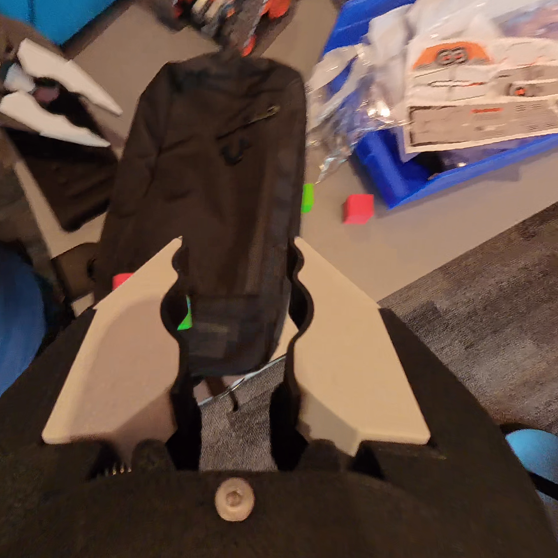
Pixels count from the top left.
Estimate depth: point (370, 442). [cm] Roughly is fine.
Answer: 7 centimeters
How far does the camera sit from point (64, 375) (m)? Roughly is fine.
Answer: 0.07 meters
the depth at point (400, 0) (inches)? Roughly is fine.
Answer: 15 inches
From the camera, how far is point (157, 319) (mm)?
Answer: 85 millimeters
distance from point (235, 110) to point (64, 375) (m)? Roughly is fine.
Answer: 0.37 meters
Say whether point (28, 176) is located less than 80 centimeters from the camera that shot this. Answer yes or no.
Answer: yes
